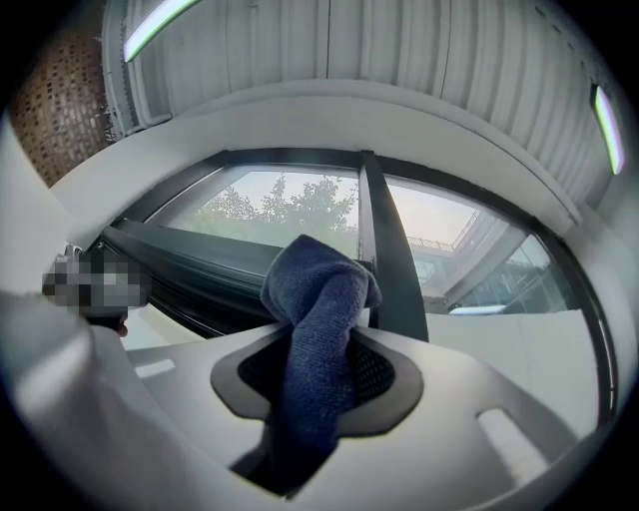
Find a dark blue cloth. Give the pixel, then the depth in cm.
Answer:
(317, 300), 8.9 cm

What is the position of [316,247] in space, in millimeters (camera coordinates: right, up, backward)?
(-3, 5, -106)

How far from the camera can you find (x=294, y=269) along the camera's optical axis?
99mm

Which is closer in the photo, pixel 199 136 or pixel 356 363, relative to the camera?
pixel 356 363

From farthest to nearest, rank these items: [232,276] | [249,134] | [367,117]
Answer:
[249,134], [367,117], [232,276]

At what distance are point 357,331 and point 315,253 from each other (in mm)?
57

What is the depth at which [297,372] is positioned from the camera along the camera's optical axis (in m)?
0.07

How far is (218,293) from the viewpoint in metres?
0.15

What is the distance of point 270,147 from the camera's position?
2.552 feet

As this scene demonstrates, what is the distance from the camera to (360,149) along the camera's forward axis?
2.318 feet

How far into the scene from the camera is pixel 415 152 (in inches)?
25.23

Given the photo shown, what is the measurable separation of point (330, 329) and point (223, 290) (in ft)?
0.46

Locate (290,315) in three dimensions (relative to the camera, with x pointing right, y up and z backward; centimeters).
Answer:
(-1.9, -4.0, -9.3)

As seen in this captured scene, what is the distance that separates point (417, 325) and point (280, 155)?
101.7 cm

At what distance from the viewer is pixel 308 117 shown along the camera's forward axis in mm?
635

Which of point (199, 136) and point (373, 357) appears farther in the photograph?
point (199, 136)

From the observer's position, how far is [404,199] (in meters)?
0.66

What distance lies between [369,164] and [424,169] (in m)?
0.43
